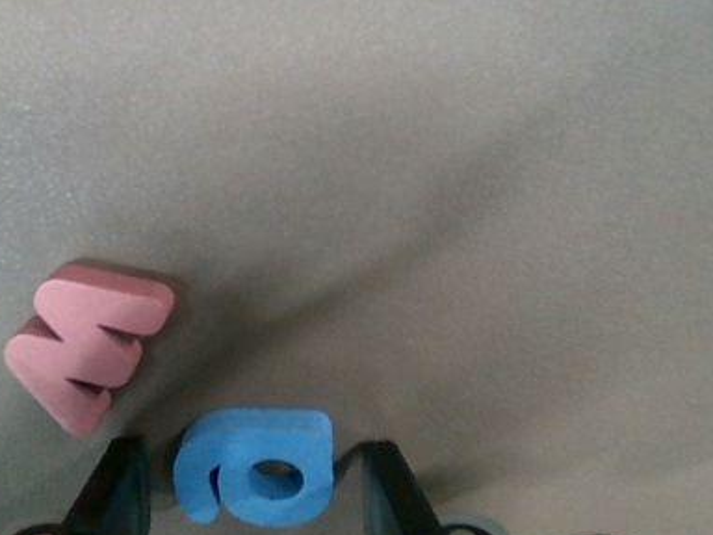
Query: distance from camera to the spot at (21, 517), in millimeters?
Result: 162mm
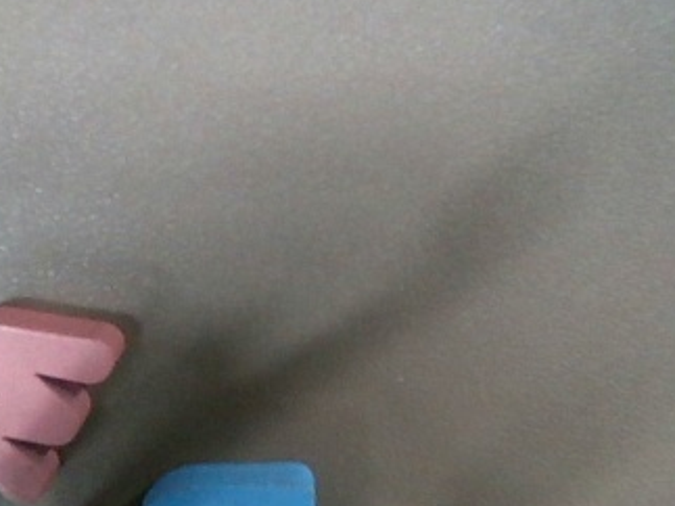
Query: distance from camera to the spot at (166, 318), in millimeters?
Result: 137mm
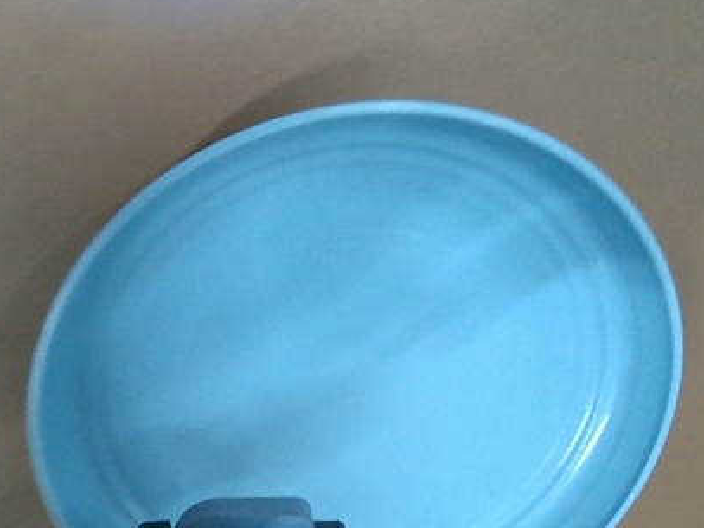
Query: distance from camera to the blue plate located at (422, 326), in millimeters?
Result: 215mm
